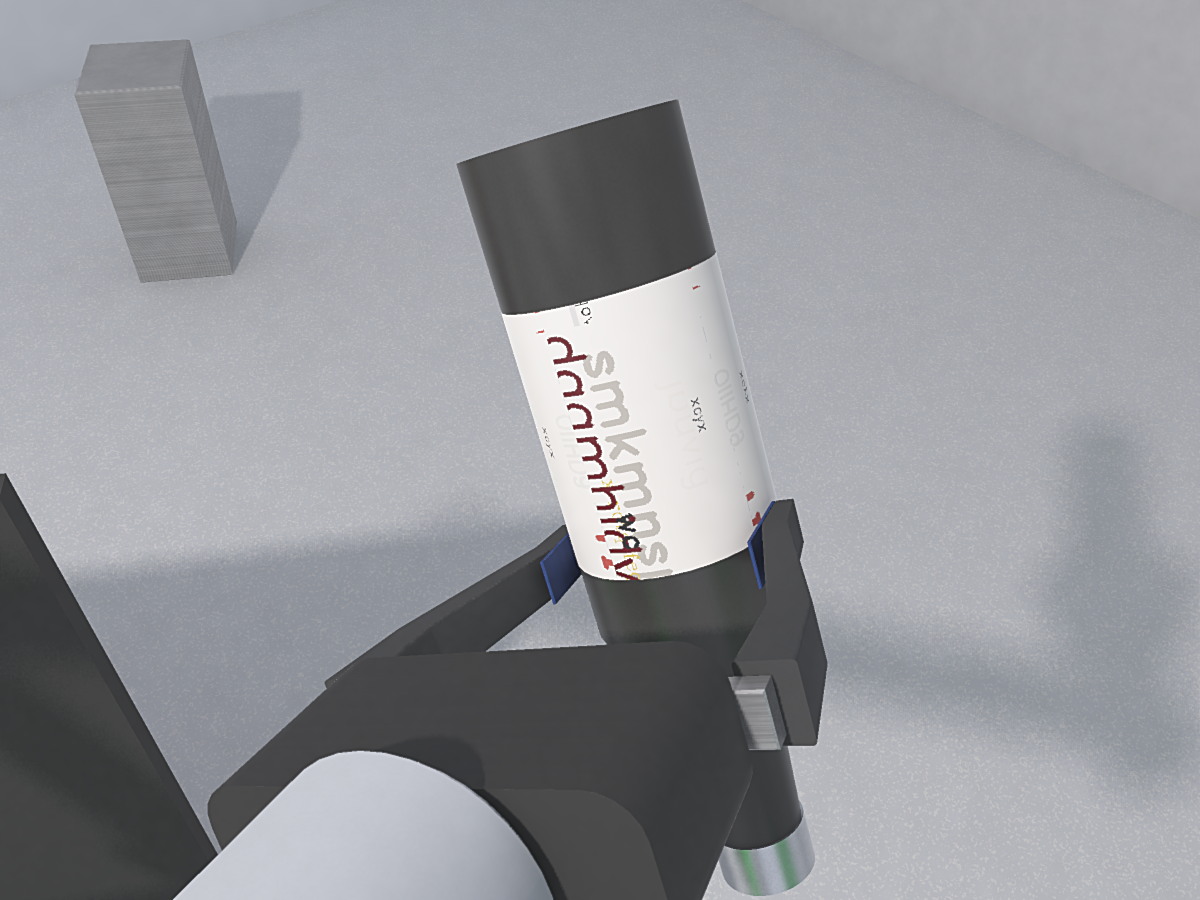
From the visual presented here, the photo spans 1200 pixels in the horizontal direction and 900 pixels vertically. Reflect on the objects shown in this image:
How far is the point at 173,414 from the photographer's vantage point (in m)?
1.953

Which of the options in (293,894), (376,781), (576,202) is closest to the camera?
(293,894)

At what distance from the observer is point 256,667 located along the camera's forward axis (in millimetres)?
1590

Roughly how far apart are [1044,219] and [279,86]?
6.389 feet

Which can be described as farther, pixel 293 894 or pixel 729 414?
pixel 729 414

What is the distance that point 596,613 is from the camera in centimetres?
30.4

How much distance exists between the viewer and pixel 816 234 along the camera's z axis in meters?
2.401

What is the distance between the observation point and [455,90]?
2.814m

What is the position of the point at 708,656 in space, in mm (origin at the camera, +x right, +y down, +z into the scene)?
(20, 39, 201)

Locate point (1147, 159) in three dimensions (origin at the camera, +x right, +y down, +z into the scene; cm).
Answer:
(129.0, -68.4, 251.2)

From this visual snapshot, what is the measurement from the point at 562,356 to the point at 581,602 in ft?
4.735

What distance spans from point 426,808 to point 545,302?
136 millimetres

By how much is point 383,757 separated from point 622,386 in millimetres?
121

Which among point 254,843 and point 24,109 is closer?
point 254,843

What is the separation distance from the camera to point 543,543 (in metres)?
0.312

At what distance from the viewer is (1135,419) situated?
6.596 ft

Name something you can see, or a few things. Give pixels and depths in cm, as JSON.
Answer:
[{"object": "bottle", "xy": [642, 408], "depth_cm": 26.7}]

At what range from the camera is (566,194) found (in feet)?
0.831
